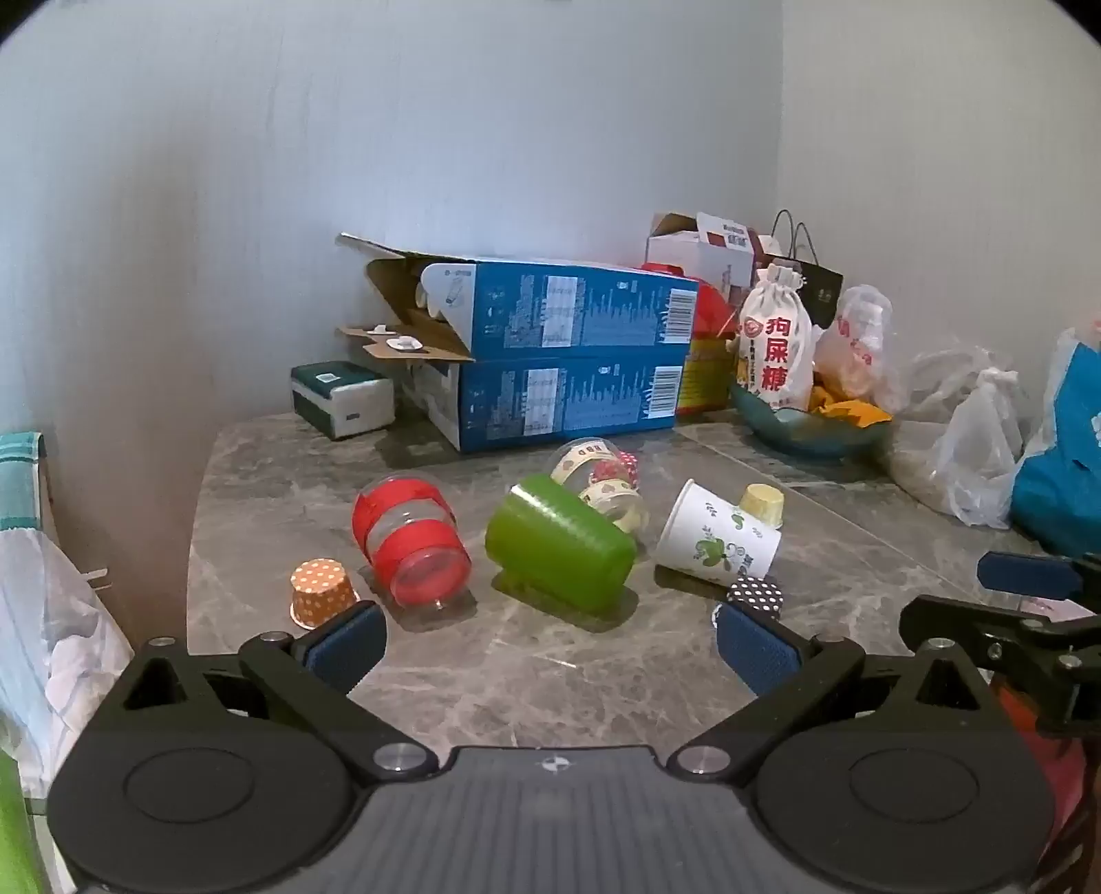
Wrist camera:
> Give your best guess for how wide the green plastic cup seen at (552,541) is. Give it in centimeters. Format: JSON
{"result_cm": 6.2}
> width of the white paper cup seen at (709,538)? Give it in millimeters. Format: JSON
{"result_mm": 56}
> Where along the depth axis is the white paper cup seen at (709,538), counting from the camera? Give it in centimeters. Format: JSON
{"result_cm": 33.9}
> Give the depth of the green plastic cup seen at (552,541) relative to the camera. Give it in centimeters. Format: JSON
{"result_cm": 31.4}
